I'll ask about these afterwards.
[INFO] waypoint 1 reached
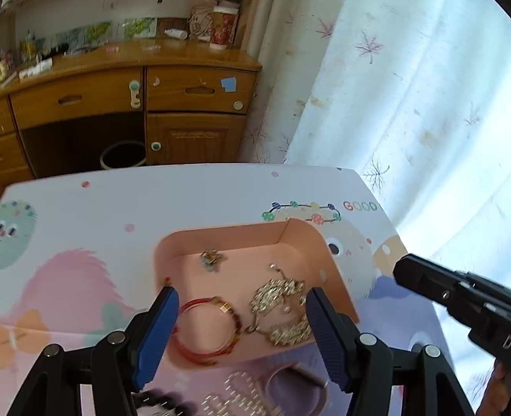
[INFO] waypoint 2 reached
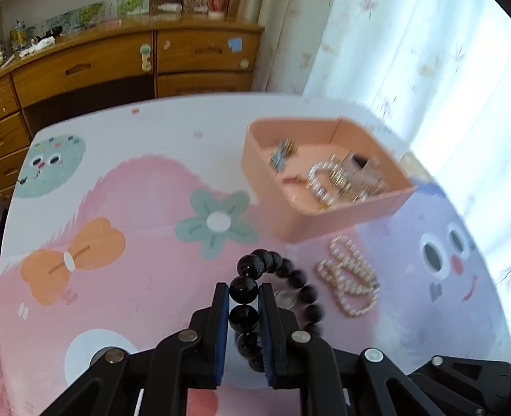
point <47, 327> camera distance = 11.3 cm
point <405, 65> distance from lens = 35.3 cm
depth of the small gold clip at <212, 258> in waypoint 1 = 24.0 cm
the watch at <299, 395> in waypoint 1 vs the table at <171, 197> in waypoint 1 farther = The table
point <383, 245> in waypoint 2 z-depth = 23.3 cm
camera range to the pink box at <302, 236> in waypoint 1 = 26.8 cm
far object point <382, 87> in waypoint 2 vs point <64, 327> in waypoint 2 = Point <382, 87> in waypoint 2
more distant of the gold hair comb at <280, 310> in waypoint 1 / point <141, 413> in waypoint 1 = The gold hair comb at <280, 310> in waypoint 1
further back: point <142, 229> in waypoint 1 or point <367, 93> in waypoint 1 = Point <367, 93> in waypoint 1
